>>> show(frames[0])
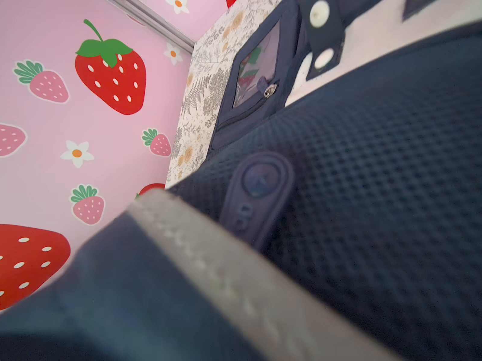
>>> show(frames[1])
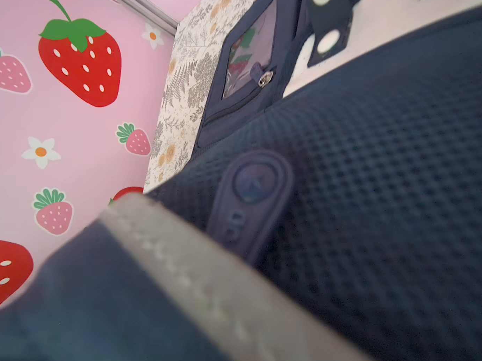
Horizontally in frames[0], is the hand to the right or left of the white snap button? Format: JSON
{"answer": "left"}
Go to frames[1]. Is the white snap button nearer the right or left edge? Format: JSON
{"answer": "right"}
